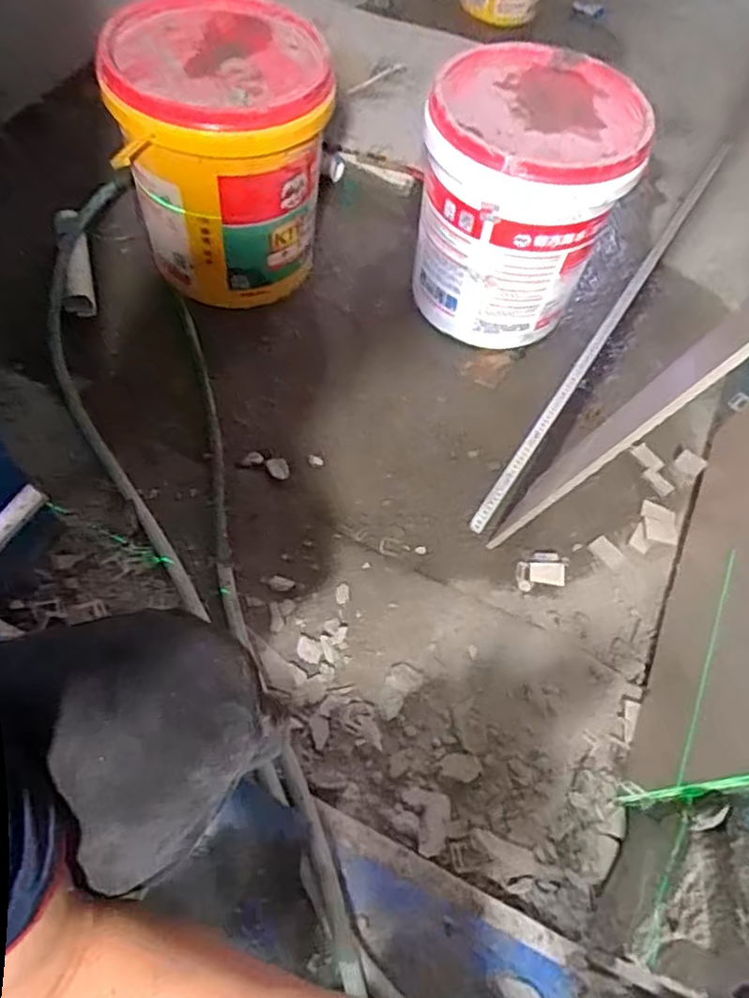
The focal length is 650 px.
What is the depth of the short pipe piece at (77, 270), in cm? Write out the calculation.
Edge pixels: (69, 209), (82, 318)
Physical size ≈ 17.9 cm
Apparent size = √((82 - 69)² + (318 - 209)²) = 110 px
Depth = focal length · physical size / apparent size = 650 · 17.9 / 110 = 105.8 cm
